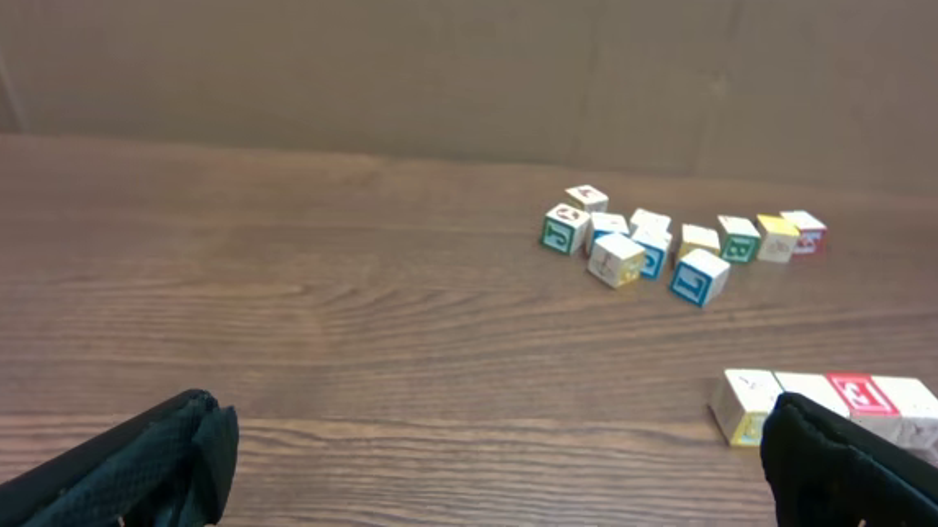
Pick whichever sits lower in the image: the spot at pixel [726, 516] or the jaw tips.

The spot at pixel [726, 516].

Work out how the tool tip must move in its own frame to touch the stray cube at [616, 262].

Right: 104 mm, down: 130 mm and forward: 291 mm.

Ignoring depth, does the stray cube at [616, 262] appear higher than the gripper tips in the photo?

Yep.

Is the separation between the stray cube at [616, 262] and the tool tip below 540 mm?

Yep.

